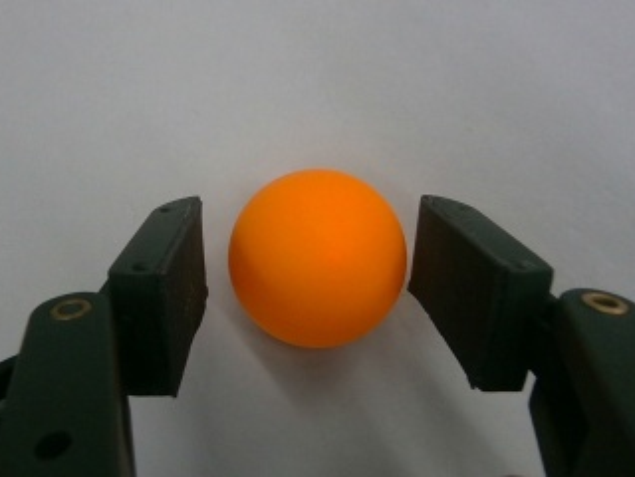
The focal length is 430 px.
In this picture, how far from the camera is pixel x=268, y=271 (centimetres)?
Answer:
8.5 cm
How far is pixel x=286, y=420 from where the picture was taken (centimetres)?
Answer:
11.1 cm
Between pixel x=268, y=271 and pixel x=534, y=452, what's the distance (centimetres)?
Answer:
8.3 cm
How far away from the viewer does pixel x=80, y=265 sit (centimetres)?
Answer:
11.6 cm
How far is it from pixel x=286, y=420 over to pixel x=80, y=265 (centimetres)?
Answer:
7.1 cm
